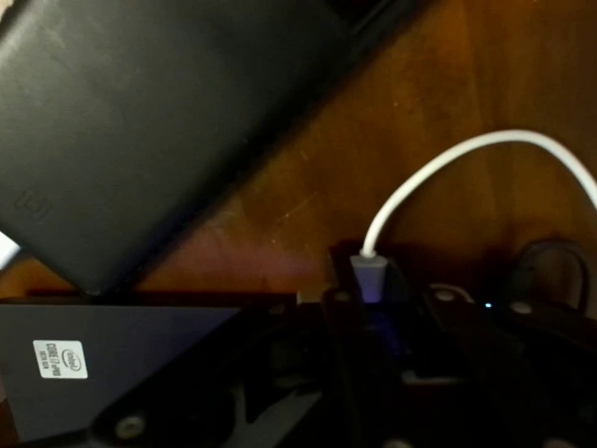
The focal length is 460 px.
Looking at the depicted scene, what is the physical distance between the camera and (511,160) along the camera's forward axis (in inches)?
6.30

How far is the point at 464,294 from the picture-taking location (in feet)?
0.437

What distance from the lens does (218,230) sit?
0.546ft

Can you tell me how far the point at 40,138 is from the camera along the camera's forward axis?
137 millimetres

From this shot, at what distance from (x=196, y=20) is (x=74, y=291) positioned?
114mm

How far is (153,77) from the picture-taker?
132mm

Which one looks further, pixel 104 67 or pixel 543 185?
pixel 543 185

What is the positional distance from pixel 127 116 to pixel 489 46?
114 millimetres

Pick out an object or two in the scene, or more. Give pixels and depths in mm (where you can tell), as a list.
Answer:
- black leathery case (121, 130): 138 mm
- plug (370, 270): 151 mm
- white cable (512, 137)

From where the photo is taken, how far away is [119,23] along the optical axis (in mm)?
126

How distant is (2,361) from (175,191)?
10.4 centimetres

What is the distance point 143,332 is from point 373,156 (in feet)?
0.350

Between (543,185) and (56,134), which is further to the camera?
(543,185)

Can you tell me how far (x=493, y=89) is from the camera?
0.151 meters

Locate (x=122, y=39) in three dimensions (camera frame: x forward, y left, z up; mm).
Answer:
(128, 50, 52)

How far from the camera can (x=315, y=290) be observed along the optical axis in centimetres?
17.4

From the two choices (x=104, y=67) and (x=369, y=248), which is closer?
(x=104, y=67)

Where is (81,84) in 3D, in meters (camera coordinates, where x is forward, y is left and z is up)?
(0.132, 0.063, 0.041)
